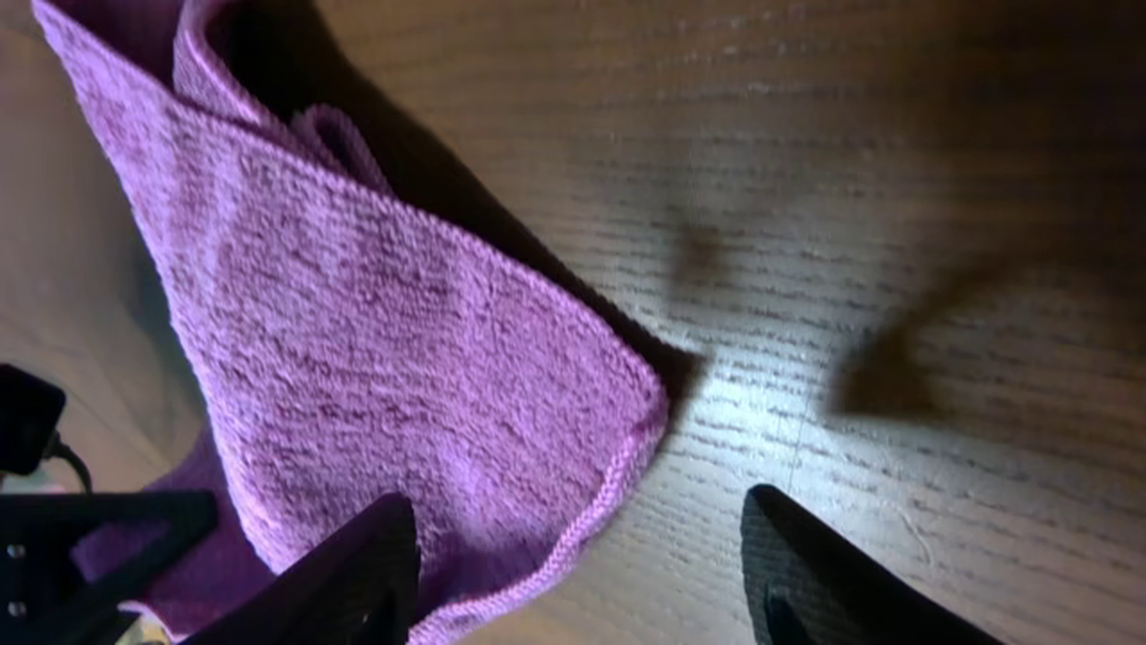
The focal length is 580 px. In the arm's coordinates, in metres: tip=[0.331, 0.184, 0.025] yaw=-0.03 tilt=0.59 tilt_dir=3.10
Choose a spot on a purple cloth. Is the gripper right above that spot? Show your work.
Purple cloth: pixel (412, 375)
Where the gripper would land: (648, 444)
Error right in the picture ≈ -0.065 m
Error up in the picture ≈ -0.003 m
Picture right, in the arm's axes = (cos(yaw), sin(yaw)) = (cos(-0.03), sin(-0.03)) = (1.000, -0.030)
Picture up, in the arm's axes = (-sin(yaw), cos(yaw)) = (0.030, 1.000)
Move = error right × picture right + error up × picture up = -0.065 × (1.000, -0.030) + (-0.003) × (0.030, 1.000) = (-0.065, -0.001) m
New position = tip + move = (0.331, 0.184) + (-0.065, -0.001) = (0.266, 0.183) m
Distance to move = √((-0.065)² + (-0.001)²) = 0.065 m
Lined up (within 0.02 m)? 0.065 ≥ 0.02, so no
